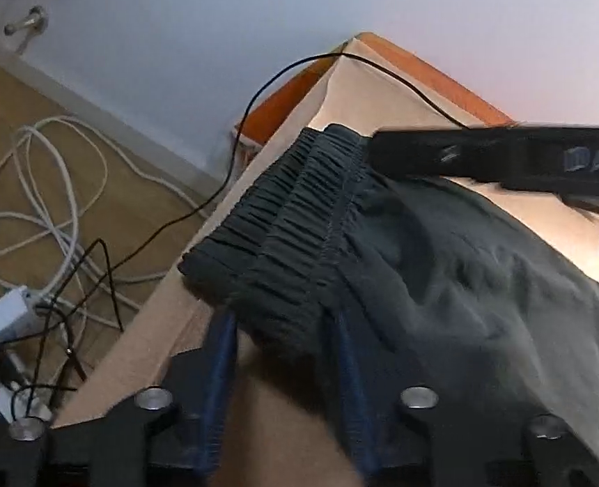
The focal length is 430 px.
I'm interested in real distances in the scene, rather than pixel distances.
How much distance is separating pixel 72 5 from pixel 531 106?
56.8 cm

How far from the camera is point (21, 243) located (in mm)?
457

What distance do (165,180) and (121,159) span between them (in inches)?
2.92

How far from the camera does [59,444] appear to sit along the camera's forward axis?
0.229ft

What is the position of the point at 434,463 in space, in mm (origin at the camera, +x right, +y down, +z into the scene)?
(23, 38, 65)

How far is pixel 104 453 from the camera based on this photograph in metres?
0.064

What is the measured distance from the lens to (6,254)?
44.0cm

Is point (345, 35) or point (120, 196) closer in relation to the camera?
point (345, 35)

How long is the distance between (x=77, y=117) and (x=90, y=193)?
142mm

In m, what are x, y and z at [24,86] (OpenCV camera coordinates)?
(-0.457, -0.251, 0.569)

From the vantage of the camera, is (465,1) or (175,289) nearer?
(175,289)

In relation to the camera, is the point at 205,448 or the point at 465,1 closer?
the point at 205,448

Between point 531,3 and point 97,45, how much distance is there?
513 mm

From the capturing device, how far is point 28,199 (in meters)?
0.491

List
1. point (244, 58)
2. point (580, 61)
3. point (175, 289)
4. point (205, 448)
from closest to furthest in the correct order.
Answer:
point (205, 448) → point (175, 289) → point (580, 61) → point (244, 58)

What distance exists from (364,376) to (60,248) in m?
0.496

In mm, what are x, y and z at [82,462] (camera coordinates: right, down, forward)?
(-40, 42, 66)

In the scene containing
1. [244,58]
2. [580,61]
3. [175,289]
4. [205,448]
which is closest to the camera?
[205,448]

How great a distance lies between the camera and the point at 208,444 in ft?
0.242

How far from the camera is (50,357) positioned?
1.170ft

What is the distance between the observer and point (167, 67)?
47.6 cm

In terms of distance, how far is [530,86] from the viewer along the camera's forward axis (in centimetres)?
36.1

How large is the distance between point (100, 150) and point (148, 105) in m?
0.114
